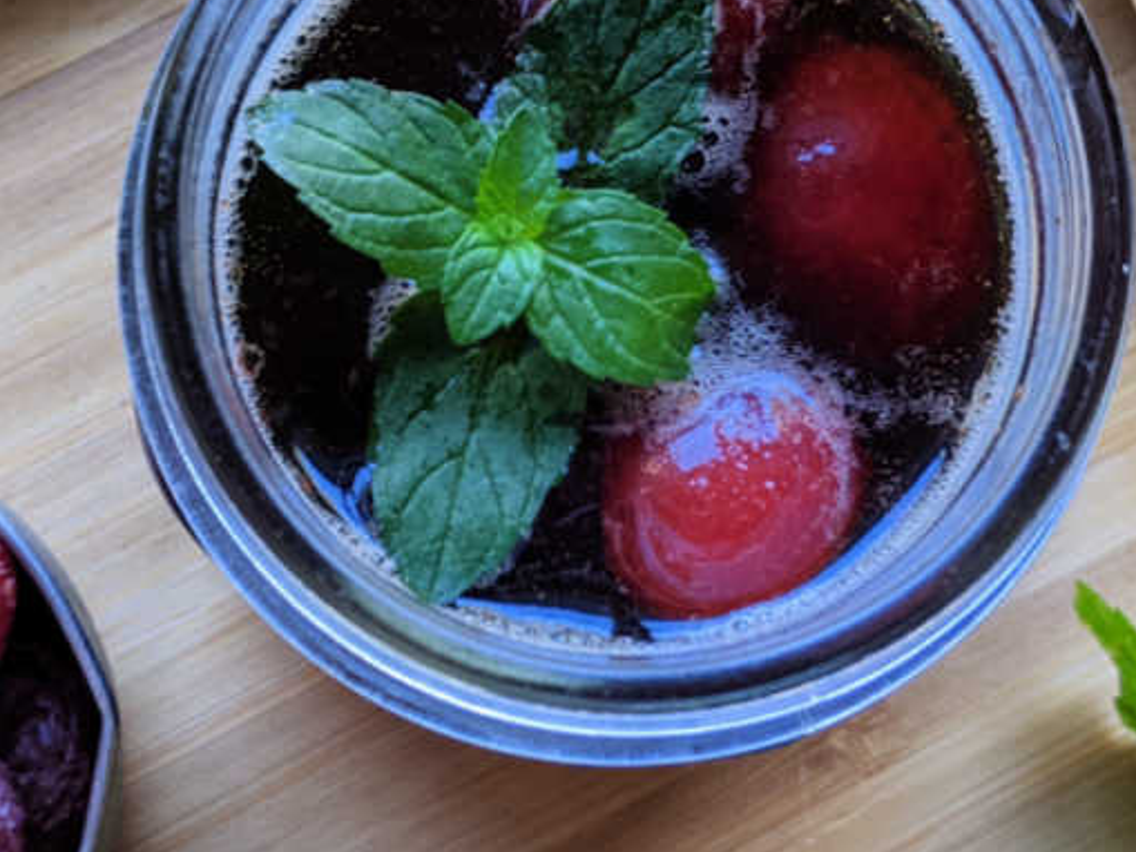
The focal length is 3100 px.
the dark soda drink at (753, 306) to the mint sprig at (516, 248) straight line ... 0.025m
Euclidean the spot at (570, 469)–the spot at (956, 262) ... 0.039m
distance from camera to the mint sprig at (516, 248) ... 0.259m
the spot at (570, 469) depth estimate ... 0.269m
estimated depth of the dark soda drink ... 0.272m
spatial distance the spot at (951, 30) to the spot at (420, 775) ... 0.091m
